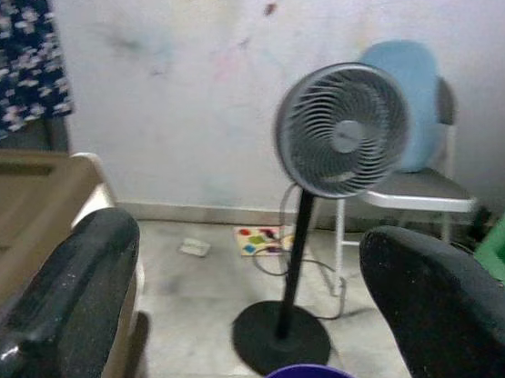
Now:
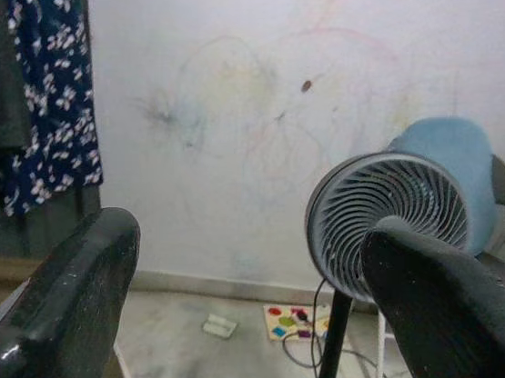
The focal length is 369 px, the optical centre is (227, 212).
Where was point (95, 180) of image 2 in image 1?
[63, 110]
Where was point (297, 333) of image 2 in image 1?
[265, 249]
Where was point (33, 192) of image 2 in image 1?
[4, 119]
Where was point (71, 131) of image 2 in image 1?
[36, 57]
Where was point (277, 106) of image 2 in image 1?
[241, 31]
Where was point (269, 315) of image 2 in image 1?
[240, 236]
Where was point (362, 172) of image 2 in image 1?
[323, 81]
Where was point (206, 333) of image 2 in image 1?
[183, 254]
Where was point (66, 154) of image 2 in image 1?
[33, 81]
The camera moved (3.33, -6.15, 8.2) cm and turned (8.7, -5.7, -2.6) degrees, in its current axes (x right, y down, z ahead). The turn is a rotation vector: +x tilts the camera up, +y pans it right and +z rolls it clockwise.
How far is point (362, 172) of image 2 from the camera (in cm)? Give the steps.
Match in image 1: (323, 81)
Lens distortion: small
Corrected for the turn = (323, 81) rotated by (-8.7, 5.7, 2.6) degrees = (363, 143)
Disparity in y = 143 - 172 = -29 px
Pixels from centre = 143 - 212 = -69 px
Depth = (focal length · move down - pixels from centre · move ahead) / disparity = (369 · (-6.15) - (-69) · 8.2) / (-29) = (-2269.35 - (-565.8)) / (-29) = -1703.55 / (-29) = 58.7 cm
